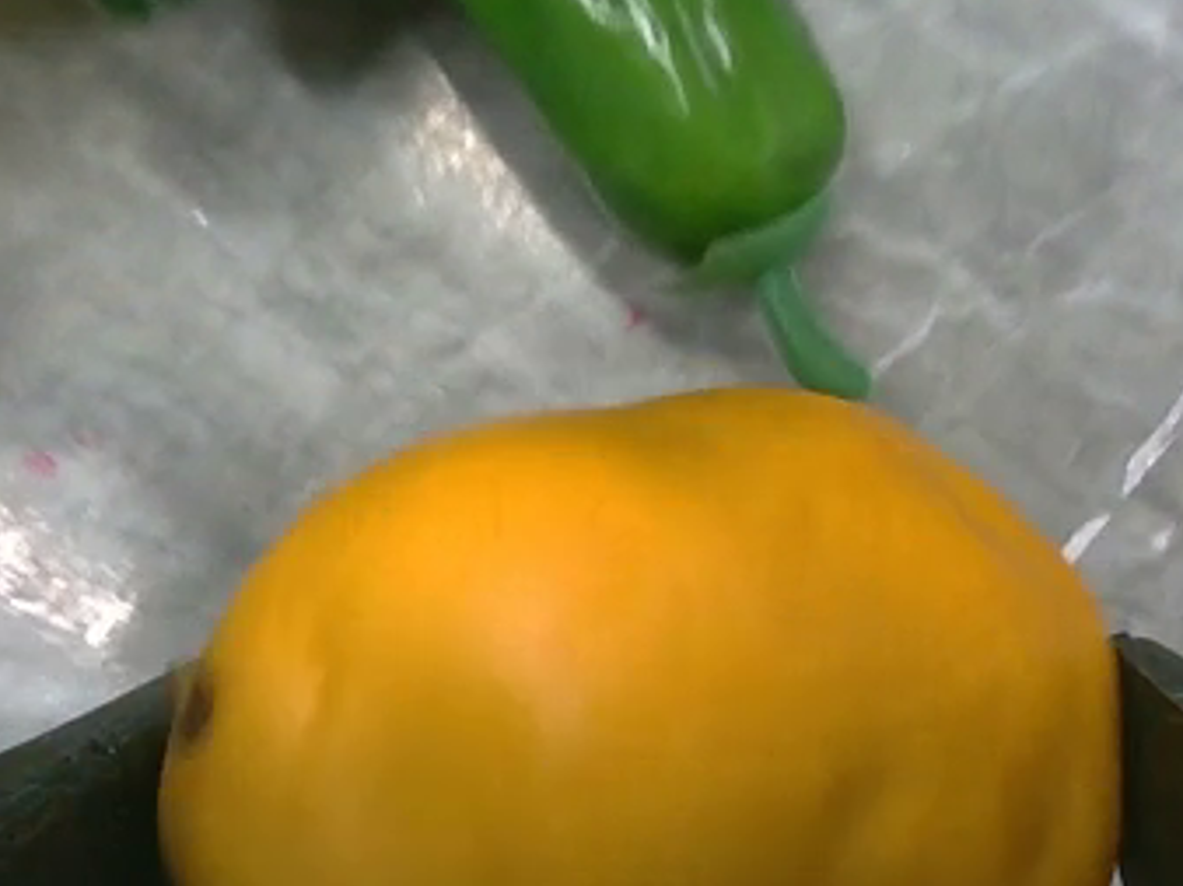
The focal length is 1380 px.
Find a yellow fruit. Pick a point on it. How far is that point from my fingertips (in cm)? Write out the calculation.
Where the fingertips would meet: at (695, 672), depth ≈ 14.9 cm
Yellow fruit: at (652, 754), depth ≈ 9.9 cm
Ahead = object depth − fingertip depth = 9.9 − 14.9 = -5.0 cm
Right of the fingertips ≈ -0.1 cm
Down from the fingertips ≈ 0.0 cm
Distance = √(ahead² + right² + down²) = √((-5.0)² + (-0.1)² + 0.0²) = 5.0 cm
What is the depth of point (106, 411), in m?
0.150
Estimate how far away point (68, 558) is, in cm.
15.0
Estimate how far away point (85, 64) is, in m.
0.149
